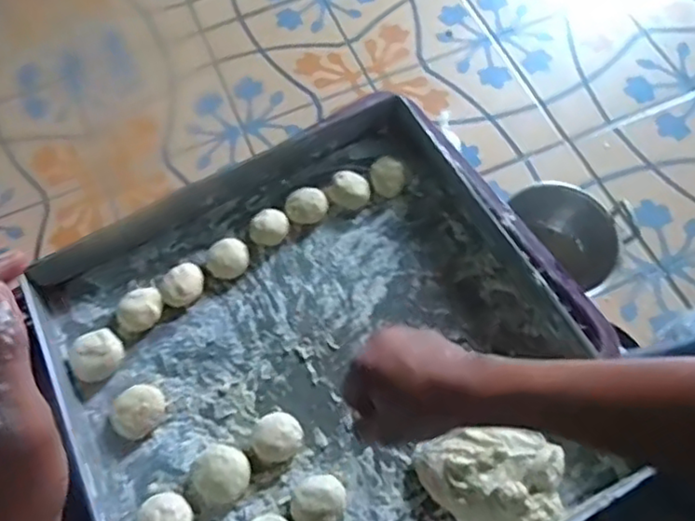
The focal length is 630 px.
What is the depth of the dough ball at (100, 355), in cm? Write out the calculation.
Edge pixels: (68, 354), (125, 354)
Real size ≈ 5.9 cm
Size in the image = 125 - 68 = 57 px
Distance = focal length × real size / size in the image = 630 × 5.9 / 57 = 65.2 cm
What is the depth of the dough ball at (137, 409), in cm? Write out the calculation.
Edge pixels: (109, 411), (166, 411)
Real size ≈ 5.5 cm
Size in the image = 166 - 109 = 57 px
Distance = focal length × real size / size in the image = 630 × 5.5 / 57 = 60.8 cm
